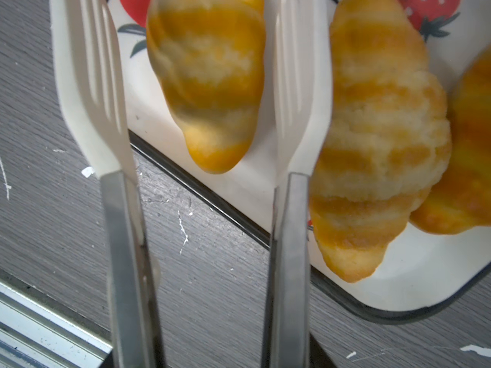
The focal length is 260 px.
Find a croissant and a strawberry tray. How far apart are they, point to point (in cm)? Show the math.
Croissant: at (208, 68), depth ≈ 11.9 cm
Strawberry tray: at (424, 286), depth ≈ 16.4 cm
Gap across the image ≈ 17.6 cm
Depth gap = 16.4 - 11.9 = 4.5 cm
Total distance = √(gap across the image² + depth gap²) = √(17.6² + 4.5²) = 18.2 cm
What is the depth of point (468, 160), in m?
0.122
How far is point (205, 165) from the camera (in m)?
0.142
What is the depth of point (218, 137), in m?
0.132
